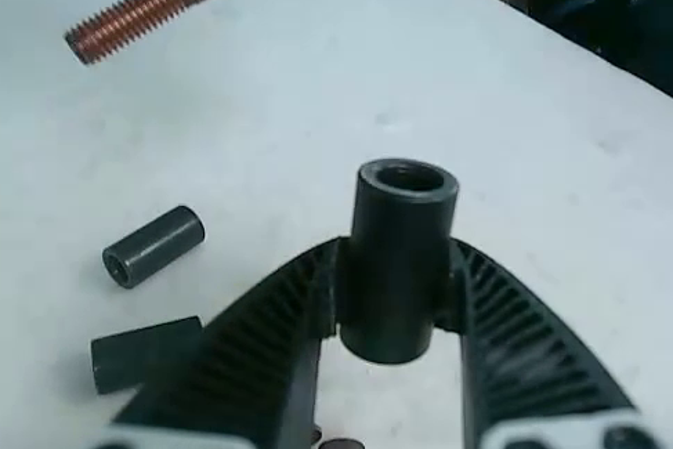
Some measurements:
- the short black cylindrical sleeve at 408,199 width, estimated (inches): 0.8
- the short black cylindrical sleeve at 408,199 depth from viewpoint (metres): 0.116
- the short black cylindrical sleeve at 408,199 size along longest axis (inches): 1.7
